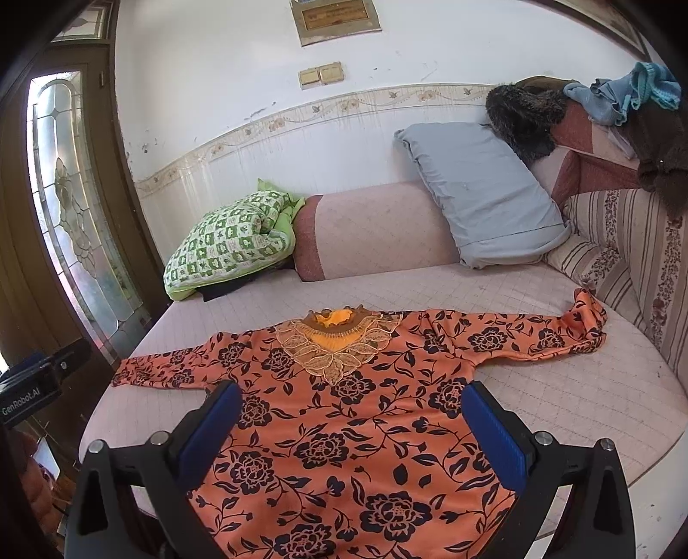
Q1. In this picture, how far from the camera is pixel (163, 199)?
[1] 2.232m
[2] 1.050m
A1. [2]

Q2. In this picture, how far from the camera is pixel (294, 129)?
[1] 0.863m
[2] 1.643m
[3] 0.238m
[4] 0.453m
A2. [1]

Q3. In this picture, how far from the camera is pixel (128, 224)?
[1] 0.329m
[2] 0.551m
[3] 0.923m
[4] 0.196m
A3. [3]

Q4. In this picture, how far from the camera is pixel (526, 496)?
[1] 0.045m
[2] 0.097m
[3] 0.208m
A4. [1]

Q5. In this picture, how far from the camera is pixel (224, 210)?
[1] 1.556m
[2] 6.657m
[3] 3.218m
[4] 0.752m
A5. [4]

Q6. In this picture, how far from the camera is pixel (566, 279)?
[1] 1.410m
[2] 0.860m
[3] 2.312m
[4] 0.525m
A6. [4]

